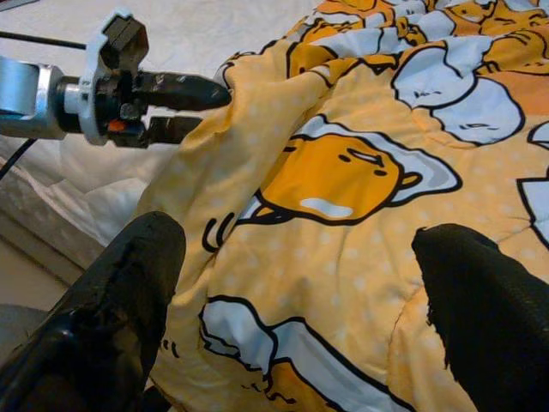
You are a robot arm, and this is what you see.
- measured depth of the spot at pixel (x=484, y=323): 7.2 cm.
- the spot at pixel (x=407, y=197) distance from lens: 32.7 cm.
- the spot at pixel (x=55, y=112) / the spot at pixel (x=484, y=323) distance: 31.0 cm.
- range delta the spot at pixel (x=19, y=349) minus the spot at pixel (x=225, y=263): -26.3 cm.
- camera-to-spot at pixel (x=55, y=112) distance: 27.1 cm.
